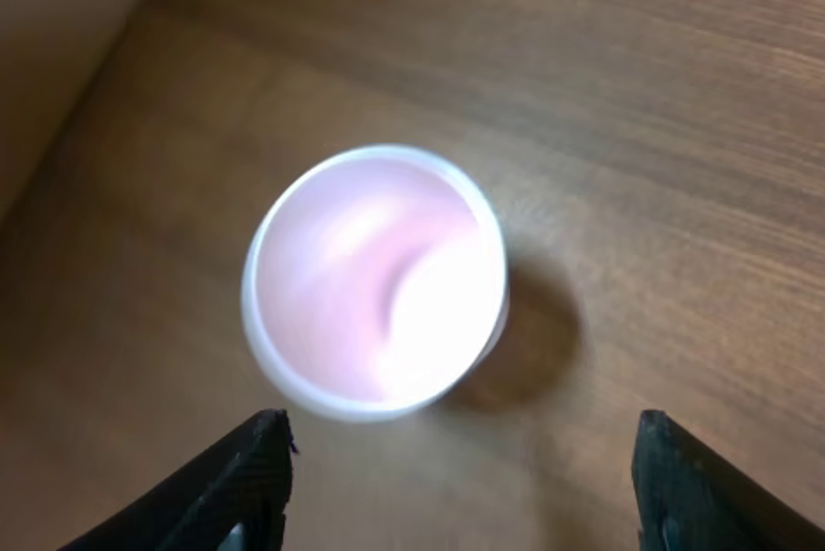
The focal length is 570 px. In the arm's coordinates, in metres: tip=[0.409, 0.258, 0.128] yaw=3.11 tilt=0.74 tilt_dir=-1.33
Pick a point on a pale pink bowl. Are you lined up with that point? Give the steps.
Pale pink bowl: pixel (377, 261)
Going straight down, the gripper lands at: (543, 406)
Offset right in the picture: about -0.065 m
Offset up in the picture: about 0.057 m
Picture right, in the arm's axes = (cos(yaw), sin(yaw)) = (cos(3.11), sin(3.11)) = (-1.000, 0.032)
Picture up, in the arm's axes = (-sin(yaw), cos(yaw)) = (-0.032, -1.000)
Move = offset right * picture right + offset up * picture up = -0.065 * (-1.000, 0.032) + 0.057 * (-0.032, -1.000) = (0.063, -0.059) m
Target = tip + move = (0.409, 0.258) + (0.063, -0.059) = (0.472, 0.199) m
Distance to move = sqrt(0.063^2 + (-0.059)^2) = 0.086 m
Lined up (within 0.02 m)? 0.086 >= 0.02, so no
